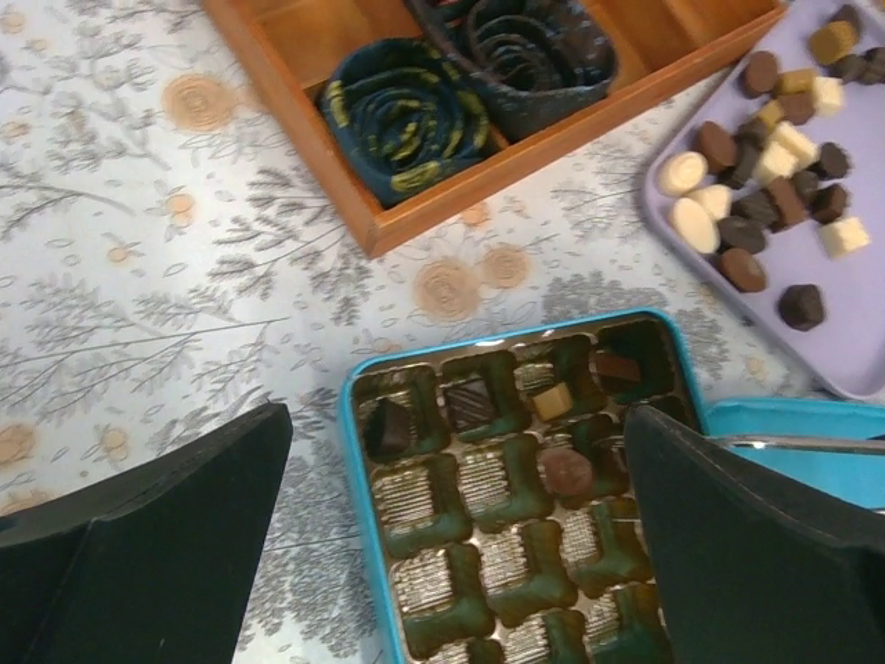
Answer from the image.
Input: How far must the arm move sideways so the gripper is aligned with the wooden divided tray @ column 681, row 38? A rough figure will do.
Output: 15 cm right.
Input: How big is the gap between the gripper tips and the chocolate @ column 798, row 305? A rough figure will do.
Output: Approximately 33 cm.
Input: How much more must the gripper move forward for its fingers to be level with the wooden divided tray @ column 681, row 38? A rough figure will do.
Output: Approximately 33 cm.
